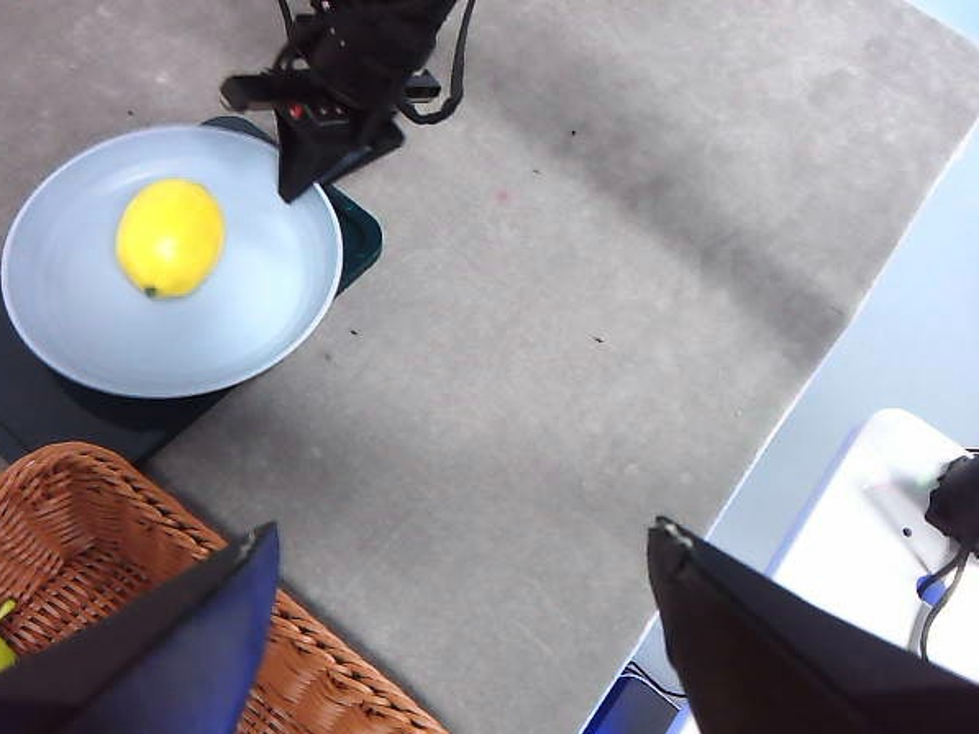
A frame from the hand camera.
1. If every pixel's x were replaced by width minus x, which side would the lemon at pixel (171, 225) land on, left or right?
Right.
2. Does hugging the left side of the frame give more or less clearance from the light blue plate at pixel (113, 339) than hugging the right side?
Less.
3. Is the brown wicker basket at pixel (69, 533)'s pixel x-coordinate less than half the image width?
Yes.
